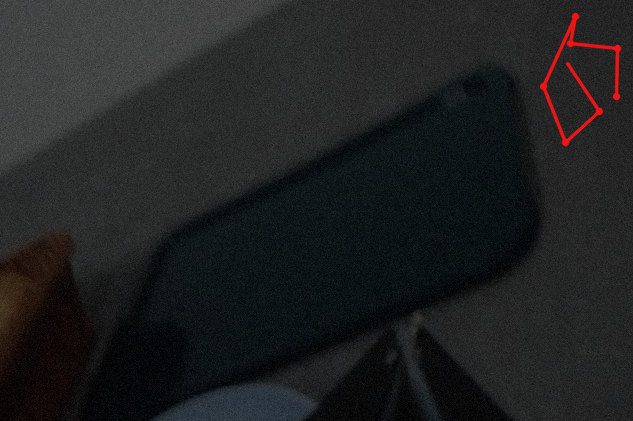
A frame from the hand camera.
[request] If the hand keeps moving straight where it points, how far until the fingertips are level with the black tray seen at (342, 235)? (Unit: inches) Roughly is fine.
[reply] 9
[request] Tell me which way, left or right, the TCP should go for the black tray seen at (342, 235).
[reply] left
